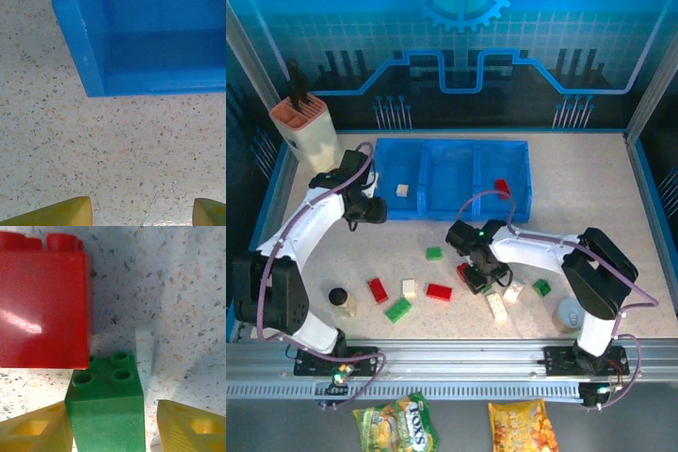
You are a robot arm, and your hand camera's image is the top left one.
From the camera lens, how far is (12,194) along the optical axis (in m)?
0.224

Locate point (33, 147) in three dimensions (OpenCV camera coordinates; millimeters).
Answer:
(-71, 31, 219)

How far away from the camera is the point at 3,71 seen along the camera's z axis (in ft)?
0.714

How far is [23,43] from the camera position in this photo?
21.4 centimetres

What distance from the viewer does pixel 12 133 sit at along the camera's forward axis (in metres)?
0.220

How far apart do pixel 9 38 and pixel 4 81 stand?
37 mm

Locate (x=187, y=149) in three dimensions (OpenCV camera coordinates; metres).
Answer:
(0.067, 0.033, 0.206)

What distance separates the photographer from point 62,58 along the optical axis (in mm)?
212

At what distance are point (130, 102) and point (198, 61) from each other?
0.224ft

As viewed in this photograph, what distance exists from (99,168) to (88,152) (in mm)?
18

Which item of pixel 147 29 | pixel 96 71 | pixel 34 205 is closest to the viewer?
pixel 96 71

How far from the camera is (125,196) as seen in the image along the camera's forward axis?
0.214 metres

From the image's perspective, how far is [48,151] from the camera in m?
0.218

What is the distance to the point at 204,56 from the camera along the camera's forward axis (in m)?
0.197

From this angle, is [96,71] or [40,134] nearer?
[96,71]

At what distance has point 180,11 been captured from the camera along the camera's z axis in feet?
0.647

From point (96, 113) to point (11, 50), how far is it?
0.091 m

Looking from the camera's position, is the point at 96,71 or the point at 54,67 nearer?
the point at 96,71

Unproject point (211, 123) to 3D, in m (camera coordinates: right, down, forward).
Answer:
(0.088, 0.009, 0.203)

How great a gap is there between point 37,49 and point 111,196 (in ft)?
0.478

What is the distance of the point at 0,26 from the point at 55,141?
110mm

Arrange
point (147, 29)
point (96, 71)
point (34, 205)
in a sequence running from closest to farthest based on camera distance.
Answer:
1. point (96, 71)
2. point (147, 29)
3. point (34, 205)
